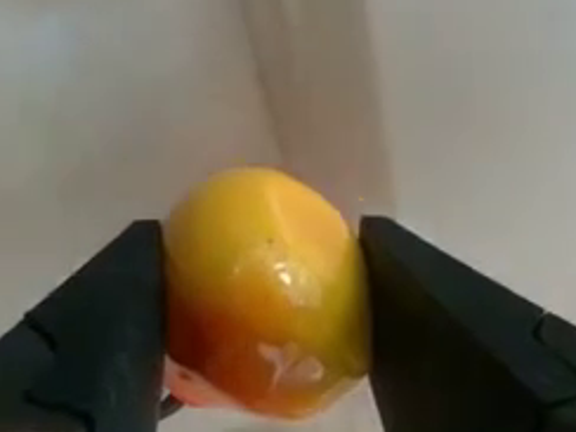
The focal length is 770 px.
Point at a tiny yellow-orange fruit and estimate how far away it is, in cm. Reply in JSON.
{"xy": [267, 293], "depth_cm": 8.9}
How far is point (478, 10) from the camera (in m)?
0.126
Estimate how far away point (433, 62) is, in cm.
12.7
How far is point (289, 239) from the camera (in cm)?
9.2
